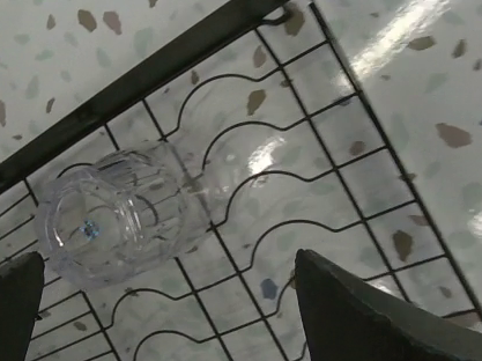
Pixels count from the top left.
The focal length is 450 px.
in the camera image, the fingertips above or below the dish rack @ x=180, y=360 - above
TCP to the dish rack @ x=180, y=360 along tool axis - 0.053m
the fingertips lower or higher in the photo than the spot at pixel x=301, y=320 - higher
